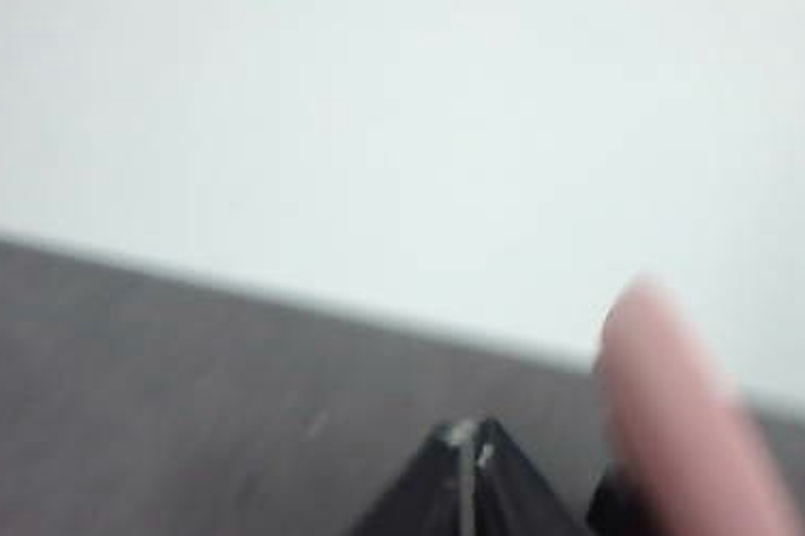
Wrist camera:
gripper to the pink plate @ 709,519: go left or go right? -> right
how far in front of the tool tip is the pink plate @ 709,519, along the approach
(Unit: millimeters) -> 138 millimeters
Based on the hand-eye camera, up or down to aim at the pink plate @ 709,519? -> down
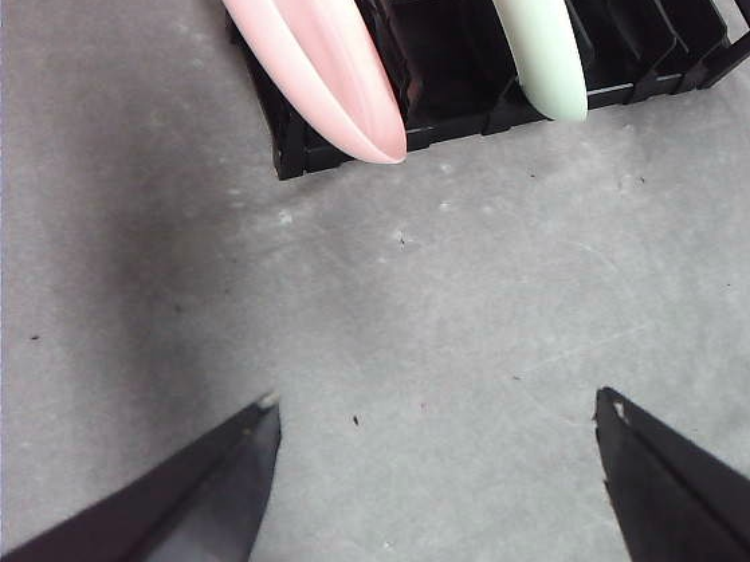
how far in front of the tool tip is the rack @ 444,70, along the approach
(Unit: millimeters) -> 376 millimeters
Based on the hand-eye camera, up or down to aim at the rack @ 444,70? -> up
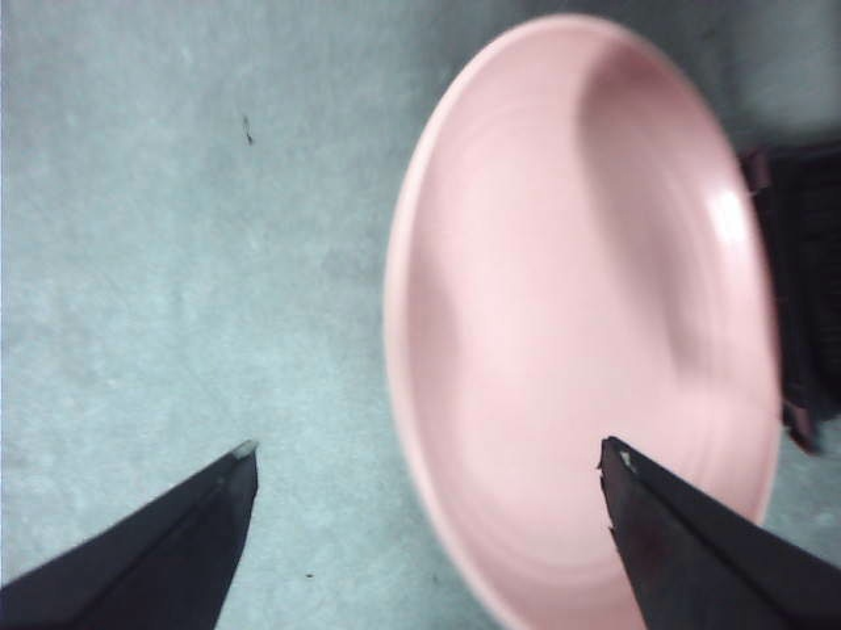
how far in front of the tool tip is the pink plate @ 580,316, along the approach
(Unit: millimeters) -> 117 millimeters
